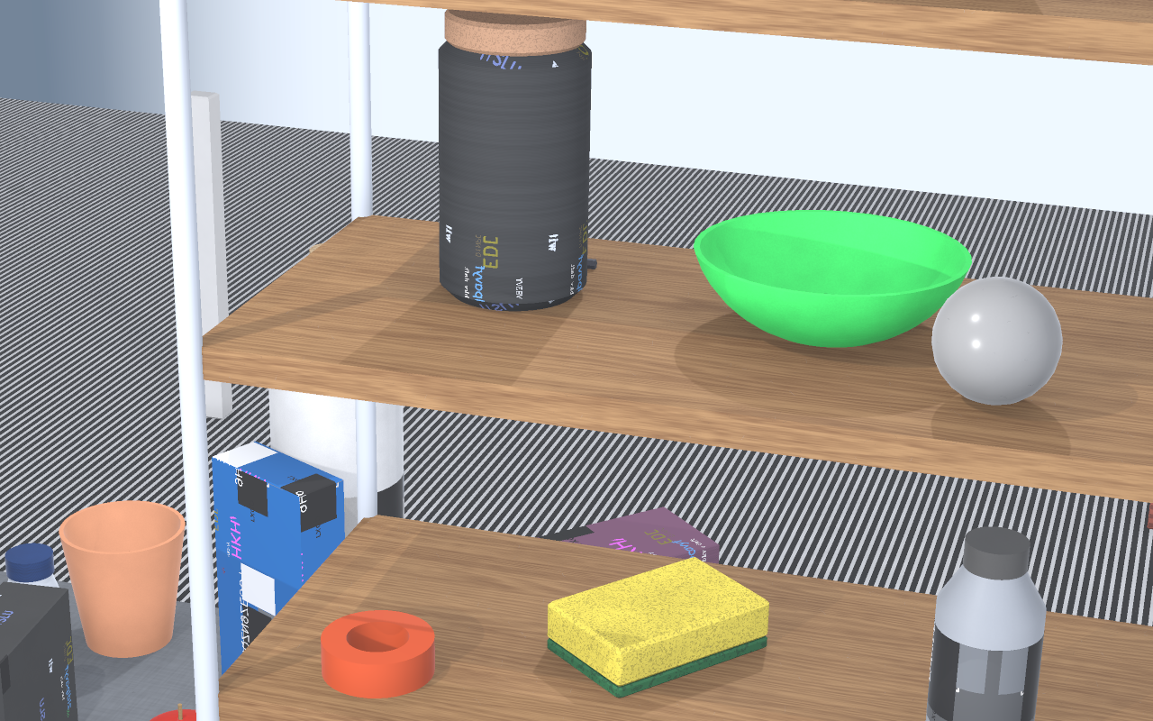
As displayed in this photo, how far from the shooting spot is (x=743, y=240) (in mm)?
1077

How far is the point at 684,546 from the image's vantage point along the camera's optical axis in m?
1.367

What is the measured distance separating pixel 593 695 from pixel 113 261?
4.145m

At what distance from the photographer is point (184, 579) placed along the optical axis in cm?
353.8

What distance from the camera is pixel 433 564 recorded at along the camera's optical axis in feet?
3.961

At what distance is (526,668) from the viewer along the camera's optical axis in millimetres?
1099

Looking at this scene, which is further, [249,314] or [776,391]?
[249,314]

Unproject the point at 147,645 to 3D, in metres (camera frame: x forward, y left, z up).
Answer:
(1.511, 0.303, -0.201)

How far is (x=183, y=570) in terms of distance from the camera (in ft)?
11.718

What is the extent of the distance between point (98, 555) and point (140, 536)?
83mm

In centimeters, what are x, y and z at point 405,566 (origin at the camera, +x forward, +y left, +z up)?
(120.5, 9.6, -11.6)

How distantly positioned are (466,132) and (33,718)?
0.420m

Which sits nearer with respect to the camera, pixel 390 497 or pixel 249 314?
pixel 249 314

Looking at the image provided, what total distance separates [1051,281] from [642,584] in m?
4.074

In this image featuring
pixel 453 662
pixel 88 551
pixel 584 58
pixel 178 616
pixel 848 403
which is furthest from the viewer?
pixel 178 616

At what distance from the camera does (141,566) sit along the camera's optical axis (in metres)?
1.477

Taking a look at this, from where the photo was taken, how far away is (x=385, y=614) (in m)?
1.111
